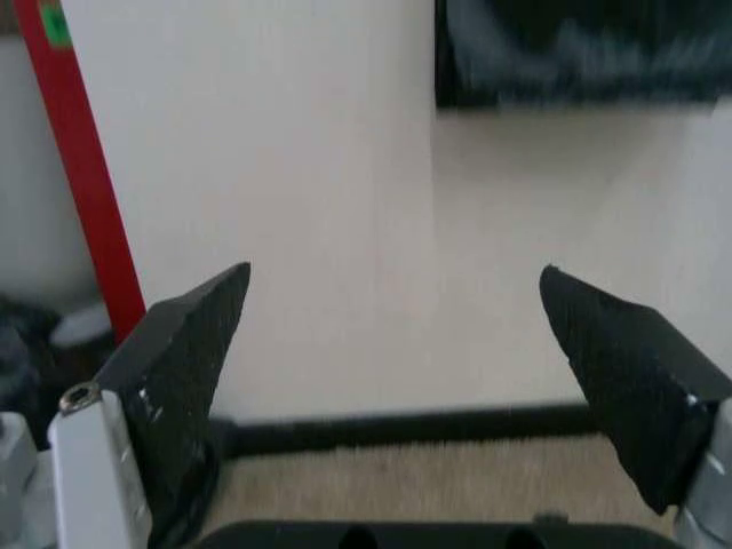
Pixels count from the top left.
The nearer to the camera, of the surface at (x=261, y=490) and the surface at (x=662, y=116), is the surface at (x=662, y=116).
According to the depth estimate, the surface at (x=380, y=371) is 574 millimeters from the camera.
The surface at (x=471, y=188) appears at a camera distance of 474 millimeters.
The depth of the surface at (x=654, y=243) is 502 millimeters.
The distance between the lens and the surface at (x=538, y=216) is 488 millimeters.
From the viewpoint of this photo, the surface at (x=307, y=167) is 464 millimeters away.
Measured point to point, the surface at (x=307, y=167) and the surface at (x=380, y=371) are 258 millimeters apart.
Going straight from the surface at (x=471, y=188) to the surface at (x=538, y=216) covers 96 millimeters.
